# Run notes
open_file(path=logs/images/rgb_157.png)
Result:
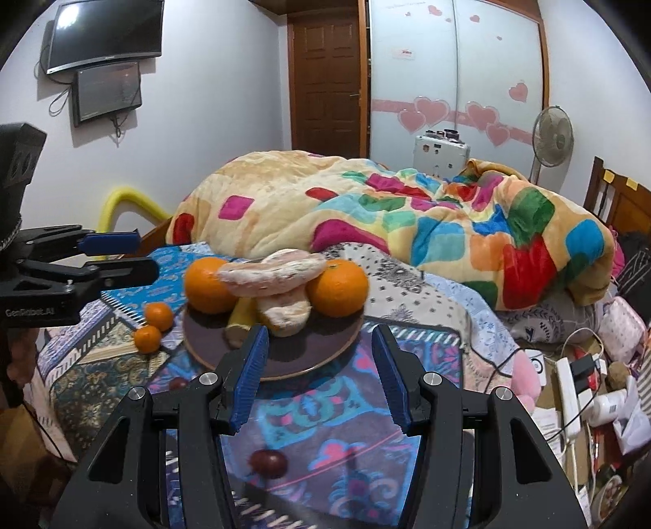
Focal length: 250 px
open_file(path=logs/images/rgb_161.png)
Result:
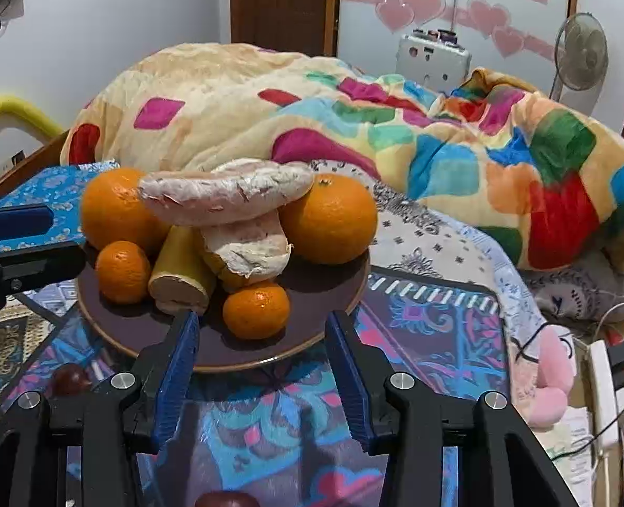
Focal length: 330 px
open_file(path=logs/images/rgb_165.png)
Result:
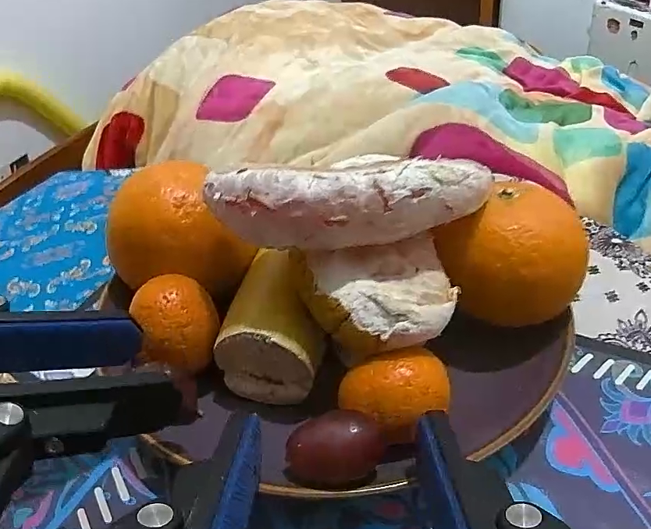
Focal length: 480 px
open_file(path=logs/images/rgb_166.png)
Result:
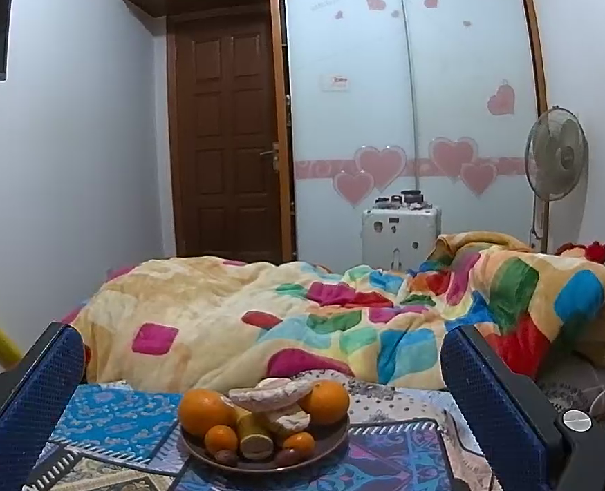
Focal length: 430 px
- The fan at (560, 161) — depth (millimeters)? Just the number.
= 1658
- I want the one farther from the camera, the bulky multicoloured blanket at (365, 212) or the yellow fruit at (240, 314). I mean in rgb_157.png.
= bulky multicoloured blanket
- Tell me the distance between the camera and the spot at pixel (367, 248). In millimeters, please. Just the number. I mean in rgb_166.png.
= 2013
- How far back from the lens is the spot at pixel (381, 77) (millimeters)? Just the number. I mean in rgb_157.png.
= 1476
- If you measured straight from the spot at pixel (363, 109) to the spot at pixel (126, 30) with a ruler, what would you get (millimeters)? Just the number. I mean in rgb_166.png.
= 1637
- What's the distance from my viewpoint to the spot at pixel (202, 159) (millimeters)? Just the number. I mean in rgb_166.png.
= 2970
